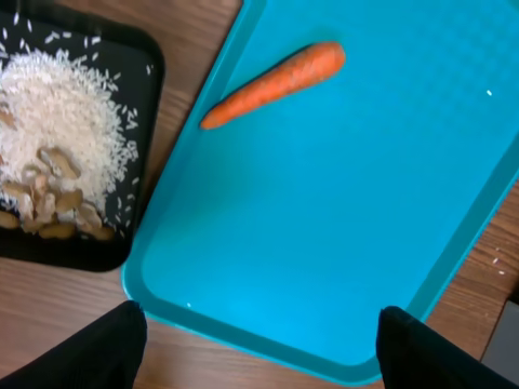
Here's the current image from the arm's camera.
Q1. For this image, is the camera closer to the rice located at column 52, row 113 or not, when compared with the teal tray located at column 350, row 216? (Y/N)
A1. Y

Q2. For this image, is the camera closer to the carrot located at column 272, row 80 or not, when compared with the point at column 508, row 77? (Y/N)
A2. Y

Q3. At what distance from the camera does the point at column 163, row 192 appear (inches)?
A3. 11.8 in

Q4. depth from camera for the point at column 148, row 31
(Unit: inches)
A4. 10.9 in

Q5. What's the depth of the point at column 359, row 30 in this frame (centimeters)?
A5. 29.4 cm

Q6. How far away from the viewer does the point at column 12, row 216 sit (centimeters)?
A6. 28.8 cm

